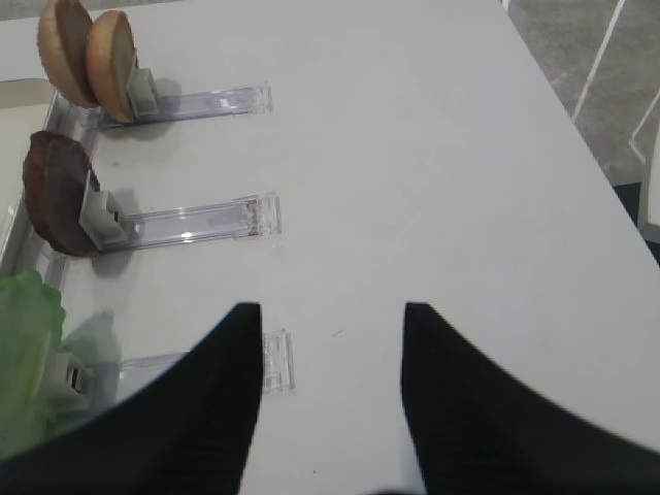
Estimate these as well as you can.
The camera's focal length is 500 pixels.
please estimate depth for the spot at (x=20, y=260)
approximately 38.3 cm
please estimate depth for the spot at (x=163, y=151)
approximately 46.0 cm
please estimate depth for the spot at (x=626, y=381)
approximately 32.0 cm
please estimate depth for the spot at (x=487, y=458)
approximately 6.3 cm
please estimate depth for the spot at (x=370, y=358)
approximately 33.4 cm
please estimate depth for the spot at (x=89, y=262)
approximately 38.9 cm
